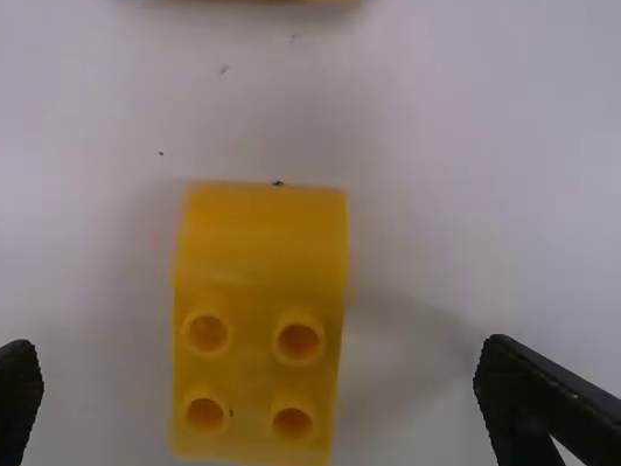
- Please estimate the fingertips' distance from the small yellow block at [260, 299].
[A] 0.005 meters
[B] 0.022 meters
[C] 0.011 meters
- B
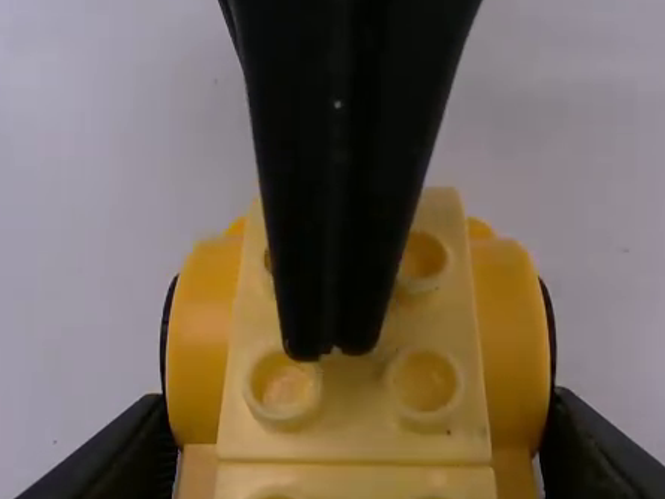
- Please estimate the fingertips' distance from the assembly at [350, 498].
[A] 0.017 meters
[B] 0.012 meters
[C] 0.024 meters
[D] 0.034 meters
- D
